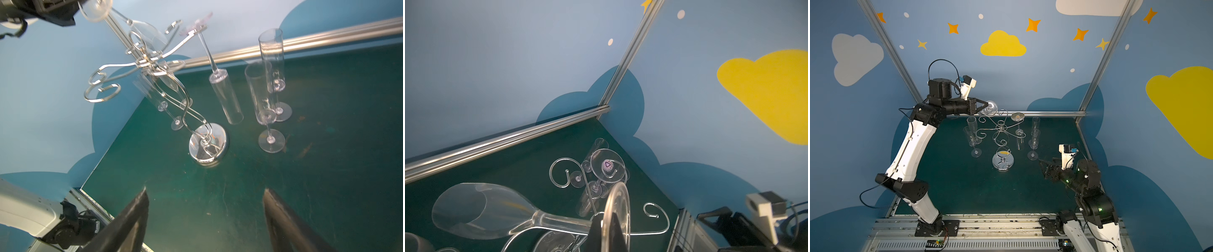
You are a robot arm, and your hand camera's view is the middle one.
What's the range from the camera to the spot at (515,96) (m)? Around 0.421 m.
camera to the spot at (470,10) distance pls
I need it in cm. Around 24.1 cm.
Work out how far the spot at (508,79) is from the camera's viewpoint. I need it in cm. Around 36.9 cm.
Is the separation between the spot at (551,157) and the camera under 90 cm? Yep.
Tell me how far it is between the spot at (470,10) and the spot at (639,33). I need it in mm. Around 580 mm.
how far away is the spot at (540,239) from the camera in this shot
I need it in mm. Around 423 mm.
